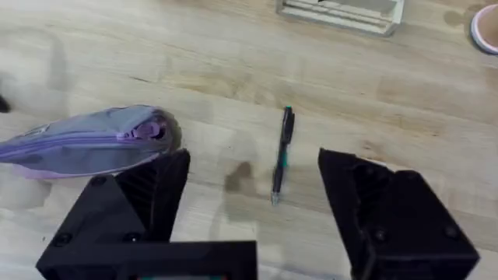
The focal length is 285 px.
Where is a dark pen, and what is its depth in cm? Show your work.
Location: (281, 156)
Opposite edges: (274, 204), (291, 107)
Apparent size = √((291 - 274)² + (204 - 107)²) = 98 px
Actual size ≈ 14.6 cm
Distance = focal length × actual size / apparent size = 285 × 14.6 / 98 = 42.5 cm
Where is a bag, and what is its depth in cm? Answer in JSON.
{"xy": [85, 144], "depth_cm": 33.5}
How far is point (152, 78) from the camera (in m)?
0.444
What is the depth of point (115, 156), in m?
0.365
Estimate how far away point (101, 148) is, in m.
0.344
